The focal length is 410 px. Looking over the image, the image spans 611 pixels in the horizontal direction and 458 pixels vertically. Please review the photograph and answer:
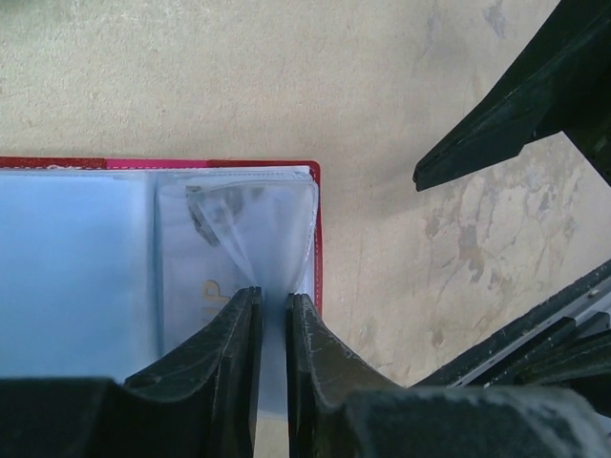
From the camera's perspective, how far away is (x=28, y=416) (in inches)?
1.20

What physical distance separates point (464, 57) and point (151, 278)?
25.8cm

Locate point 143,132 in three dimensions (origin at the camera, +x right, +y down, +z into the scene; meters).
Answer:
(-0.065, -0.039, 0.162)

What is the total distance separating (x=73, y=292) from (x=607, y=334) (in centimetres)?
17.8

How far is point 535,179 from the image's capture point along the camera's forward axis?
0.368 m

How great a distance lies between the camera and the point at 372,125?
23.9 cm

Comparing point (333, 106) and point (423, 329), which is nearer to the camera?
point (333, 106)

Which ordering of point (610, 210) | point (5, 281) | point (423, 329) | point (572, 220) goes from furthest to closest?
point (610, 210), point (572, 220), point (423, 329), point (5, 281)

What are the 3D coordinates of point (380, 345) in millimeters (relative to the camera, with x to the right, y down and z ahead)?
(47, 73, 257)

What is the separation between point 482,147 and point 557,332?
1.073 feet

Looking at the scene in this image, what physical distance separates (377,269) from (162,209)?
140mm

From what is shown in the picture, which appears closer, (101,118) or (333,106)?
(101,118)

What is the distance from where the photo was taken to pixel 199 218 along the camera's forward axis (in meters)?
0.152

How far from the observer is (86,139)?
0.150 m

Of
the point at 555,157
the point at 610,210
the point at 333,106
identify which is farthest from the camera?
the point at 610,210

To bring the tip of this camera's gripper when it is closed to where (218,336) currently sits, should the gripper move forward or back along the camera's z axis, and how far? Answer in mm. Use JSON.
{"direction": "back", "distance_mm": 51}

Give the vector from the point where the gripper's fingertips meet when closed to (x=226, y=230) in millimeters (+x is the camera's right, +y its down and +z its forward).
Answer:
(-18, -25, 2)

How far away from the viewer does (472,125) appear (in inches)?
6.60

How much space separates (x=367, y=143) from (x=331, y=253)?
67mm

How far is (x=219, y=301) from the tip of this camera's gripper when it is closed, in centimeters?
2.1

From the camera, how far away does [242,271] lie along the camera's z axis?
0.149 meters

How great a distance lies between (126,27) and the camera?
6.12 inches

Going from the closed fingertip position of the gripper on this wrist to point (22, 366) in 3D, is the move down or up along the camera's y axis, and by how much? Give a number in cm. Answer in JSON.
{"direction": "down", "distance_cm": 2.1}

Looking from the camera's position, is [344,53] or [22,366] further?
[344,53]

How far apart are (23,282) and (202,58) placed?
4.40 inches

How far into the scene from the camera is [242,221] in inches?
5.85

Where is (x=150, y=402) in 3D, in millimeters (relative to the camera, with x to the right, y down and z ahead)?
(-16, 17, 40)
